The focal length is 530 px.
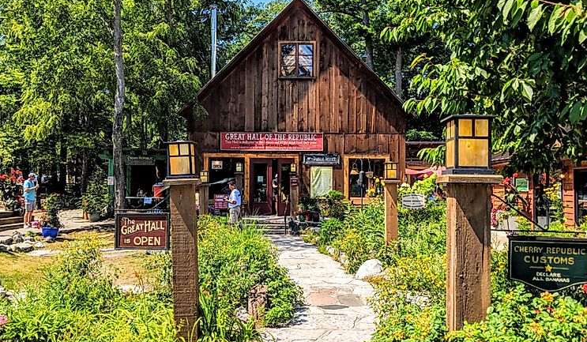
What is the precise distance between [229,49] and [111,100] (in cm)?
1584

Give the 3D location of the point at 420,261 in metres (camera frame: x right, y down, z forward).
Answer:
(1.69, 1.20, 6.96)

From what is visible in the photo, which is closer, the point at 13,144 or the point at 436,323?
the point at 436,323

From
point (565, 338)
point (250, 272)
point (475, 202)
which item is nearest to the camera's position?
point (565, 338)

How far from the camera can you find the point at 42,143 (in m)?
26.3

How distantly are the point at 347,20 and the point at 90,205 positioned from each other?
19096mm

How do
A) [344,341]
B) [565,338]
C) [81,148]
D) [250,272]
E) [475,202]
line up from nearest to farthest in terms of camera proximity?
[565,338] → [475,202] → [344,341] → [250,272] → [81,148]

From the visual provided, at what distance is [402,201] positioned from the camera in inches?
463

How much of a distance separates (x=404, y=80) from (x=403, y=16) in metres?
30.1

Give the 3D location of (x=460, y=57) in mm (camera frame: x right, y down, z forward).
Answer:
(1644, -1122, 5178)

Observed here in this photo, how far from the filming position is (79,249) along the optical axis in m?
6.59

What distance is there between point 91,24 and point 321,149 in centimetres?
884

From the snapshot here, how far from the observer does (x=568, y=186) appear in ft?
46.2

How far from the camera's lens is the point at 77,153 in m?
25.0

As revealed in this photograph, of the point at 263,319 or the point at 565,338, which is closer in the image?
the point at 565,338

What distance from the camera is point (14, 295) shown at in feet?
19.0

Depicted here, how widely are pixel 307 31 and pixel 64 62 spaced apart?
27.7ft

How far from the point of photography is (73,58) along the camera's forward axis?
16.6 m

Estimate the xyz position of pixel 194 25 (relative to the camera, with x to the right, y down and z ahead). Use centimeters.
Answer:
(-469, -692, 2537)

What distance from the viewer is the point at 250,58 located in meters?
19.6

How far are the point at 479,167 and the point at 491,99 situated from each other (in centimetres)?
138

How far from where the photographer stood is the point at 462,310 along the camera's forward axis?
4039 millimetres
